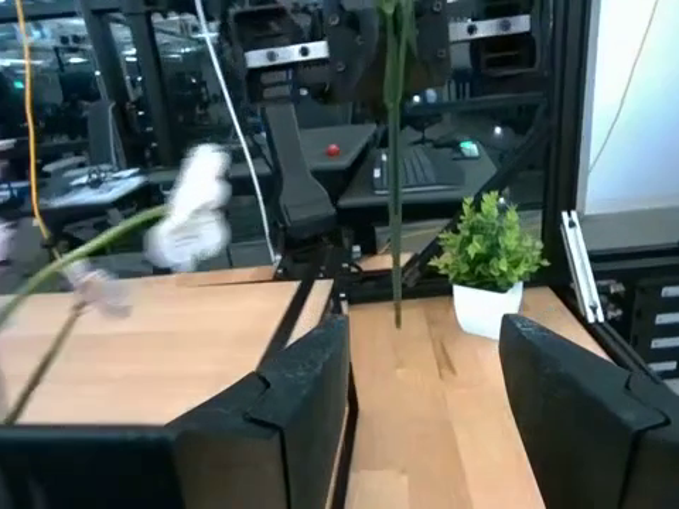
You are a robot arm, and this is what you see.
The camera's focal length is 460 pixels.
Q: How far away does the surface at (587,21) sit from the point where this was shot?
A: I'd estimate 20.5 inches.
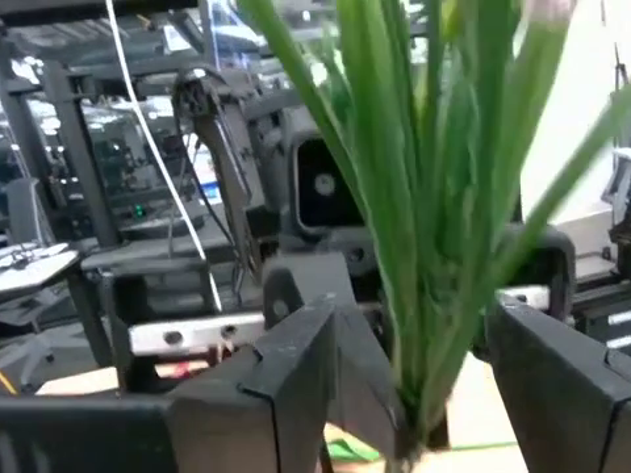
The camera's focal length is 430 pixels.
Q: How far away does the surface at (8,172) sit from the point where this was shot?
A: I'd estimate 124.1 inches.
